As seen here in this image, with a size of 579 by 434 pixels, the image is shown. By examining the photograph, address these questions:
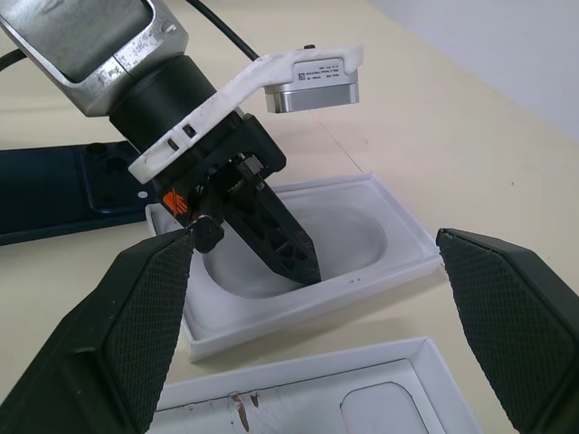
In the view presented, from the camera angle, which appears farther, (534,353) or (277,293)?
(277,293)

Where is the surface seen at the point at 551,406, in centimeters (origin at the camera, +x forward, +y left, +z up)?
(6.0, -4.6, -3.3)

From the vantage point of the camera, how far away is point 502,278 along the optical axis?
7.2 cm

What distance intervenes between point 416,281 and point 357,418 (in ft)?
0.30

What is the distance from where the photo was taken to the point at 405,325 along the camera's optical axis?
0.637 feet

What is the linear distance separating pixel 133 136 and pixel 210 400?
12.0cm

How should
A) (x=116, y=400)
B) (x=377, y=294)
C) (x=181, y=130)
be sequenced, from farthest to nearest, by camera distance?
(x=377, y=294) > (x=181, y=130) > (x=116, y=400)

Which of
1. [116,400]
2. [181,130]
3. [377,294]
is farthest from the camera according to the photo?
[377,294]

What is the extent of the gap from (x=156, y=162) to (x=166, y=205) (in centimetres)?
2.3

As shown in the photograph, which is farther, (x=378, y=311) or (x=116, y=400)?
(x=378, y=311)

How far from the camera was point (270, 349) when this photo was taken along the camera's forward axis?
173 millimetres

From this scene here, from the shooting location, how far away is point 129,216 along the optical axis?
219 mm

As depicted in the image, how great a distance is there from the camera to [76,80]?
136 mm

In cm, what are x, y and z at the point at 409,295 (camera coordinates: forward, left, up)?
(21.0, -7.4, -4.7)

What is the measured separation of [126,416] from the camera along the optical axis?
6.3cm

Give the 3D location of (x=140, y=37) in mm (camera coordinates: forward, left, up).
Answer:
(140, 57, 71)

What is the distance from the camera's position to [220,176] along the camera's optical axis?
0.558ft

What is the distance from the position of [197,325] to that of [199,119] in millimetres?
97

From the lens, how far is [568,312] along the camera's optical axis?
6.0 cm

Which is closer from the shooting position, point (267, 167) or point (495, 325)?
point (495, 325)

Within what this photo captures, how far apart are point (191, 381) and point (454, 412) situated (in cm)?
12.0

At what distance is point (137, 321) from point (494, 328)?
72 millimetres

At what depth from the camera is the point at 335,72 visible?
0.16 metres
